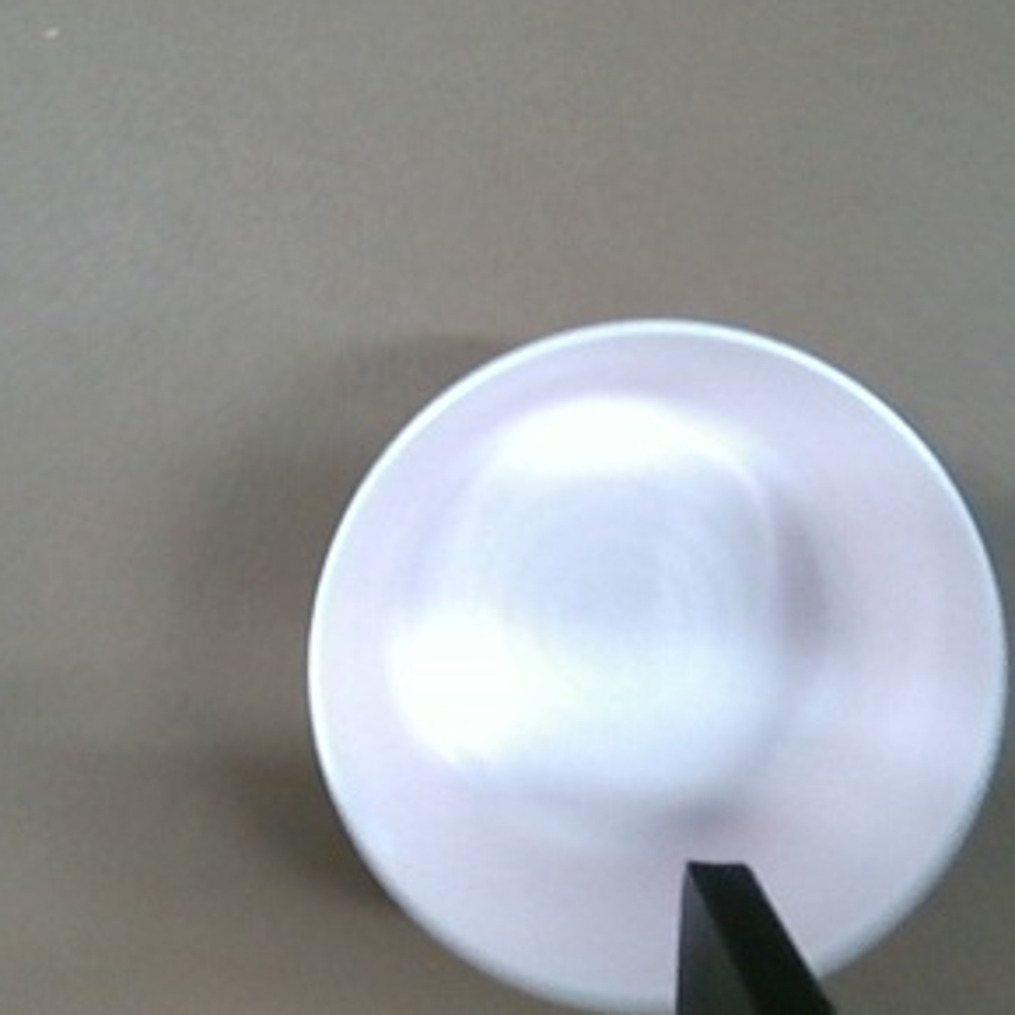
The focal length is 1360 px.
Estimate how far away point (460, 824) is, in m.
0.260
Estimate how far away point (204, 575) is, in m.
0.277
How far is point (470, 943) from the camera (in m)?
0.238
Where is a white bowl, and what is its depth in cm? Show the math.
Pixel: (656, 614)
Endpoints: (309, 666), (1002, 666)
Apparent size = 1002 - 309 = 693 px
Actual size ~ 12.5 cm
Depth = focal length * actual size / apparent size = 1360 * 12.5 / 693 = 24.5 cm
